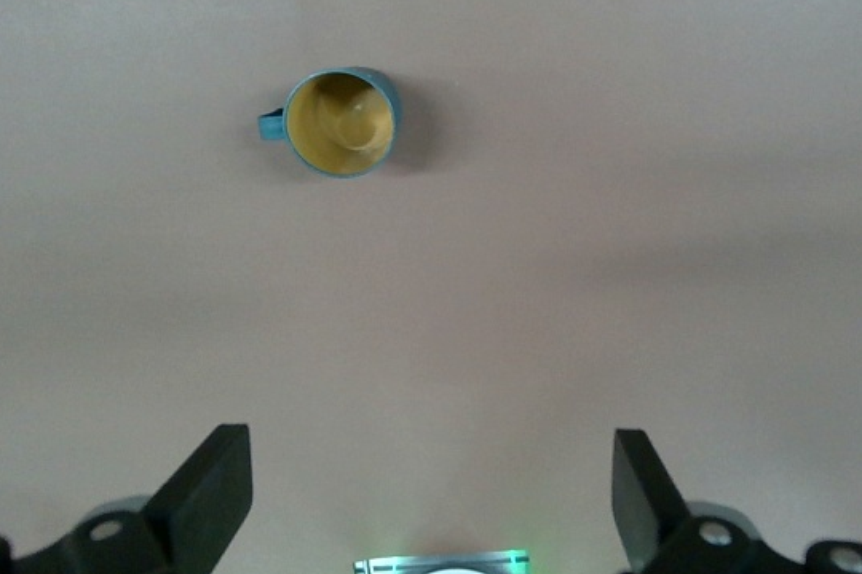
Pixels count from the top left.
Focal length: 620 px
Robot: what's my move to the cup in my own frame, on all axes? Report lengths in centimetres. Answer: 10.6 to the left, then 10.5 up, then 39.7 forward
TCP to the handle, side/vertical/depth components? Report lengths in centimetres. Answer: 14.3 to the left, then 9.5 up, then 31.6 forward
